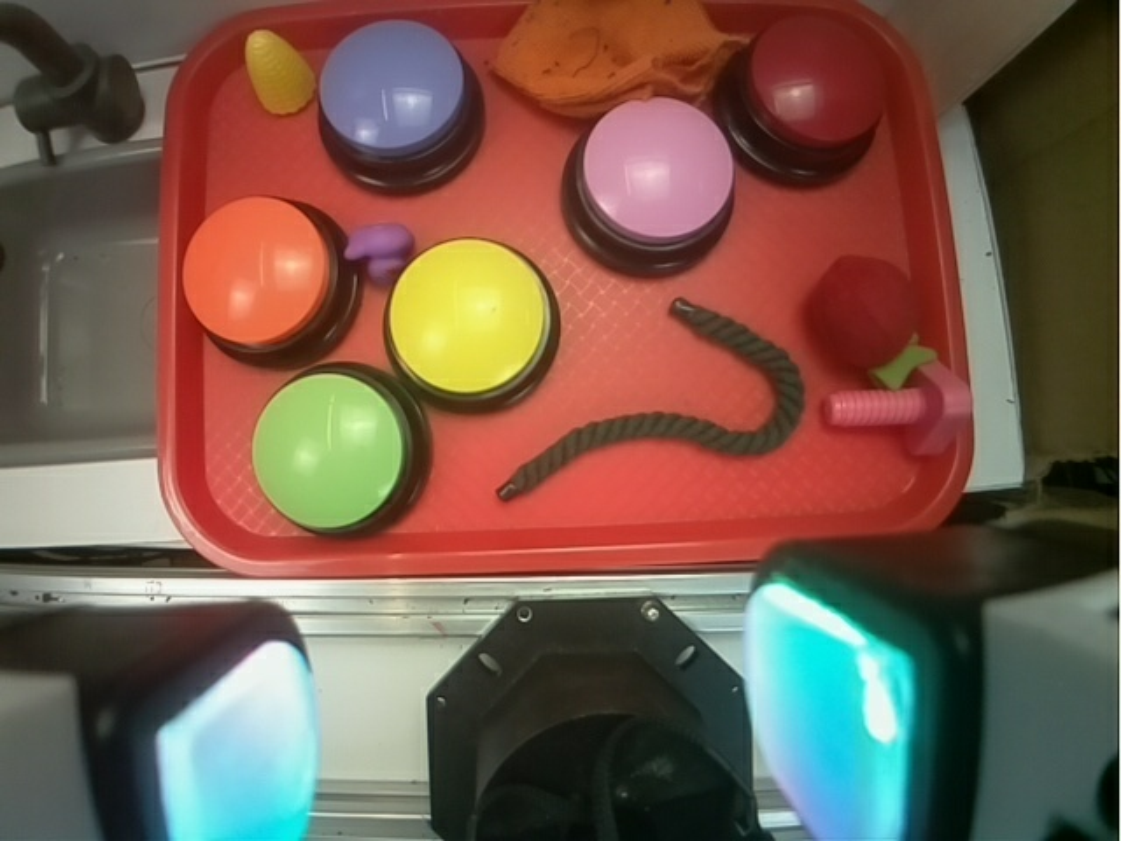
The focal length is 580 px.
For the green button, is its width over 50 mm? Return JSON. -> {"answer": true}
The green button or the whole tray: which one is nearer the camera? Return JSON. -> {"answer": "green button"}
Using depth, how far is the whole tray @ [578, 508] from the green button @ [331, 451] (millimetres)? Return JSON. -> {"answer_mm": 126}
